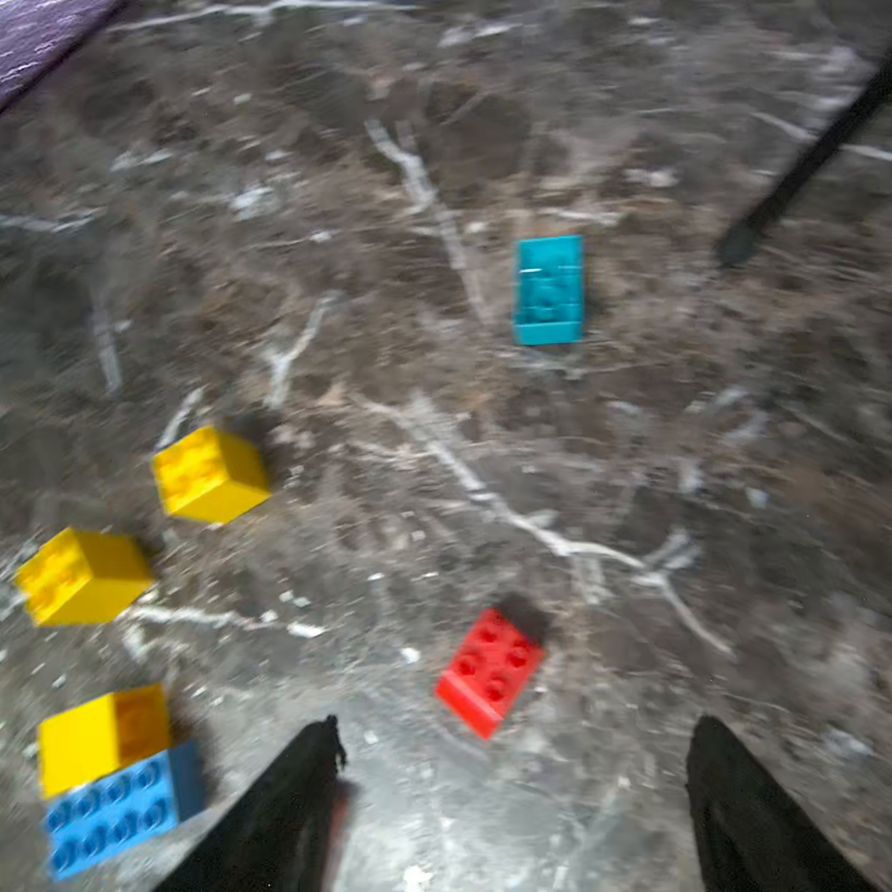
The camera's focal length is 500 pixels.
In top-left-origin pixel coordinates, would checking whether the y of the blue brick at pixel [131, 806] exceeds the y of the yellow lego brick at pixel [210, 475] return true? Answer: Yes.
Is the blue brick at pixel [131, 806] lost if only the right half of the frame is kept? Answer: Yes.
To get rid of the yellow lego brick at pixel [210, 475] with a single half-width crop, which side should I cut away, left or right? Answer: Left.
